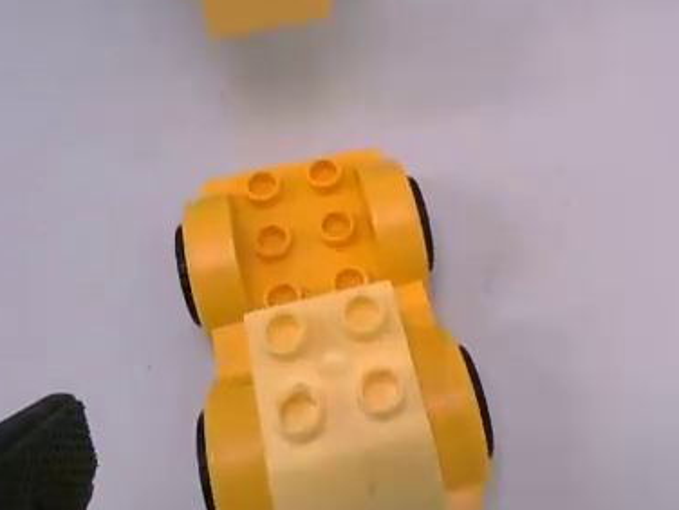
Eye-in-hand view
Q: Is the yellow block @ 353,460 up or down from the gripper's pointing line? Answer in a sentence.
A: For pointing at the yellow block @ 353,460, the required vertical shift in gripper coordinates is down.
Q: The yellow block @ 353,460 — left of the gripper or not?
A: yes
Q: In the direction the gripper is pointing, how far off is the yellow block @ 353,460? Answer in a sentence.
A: Only counting the approach direction, the yellow block @ 353,460 is forward of the fingertip plane by 1.0 inches.
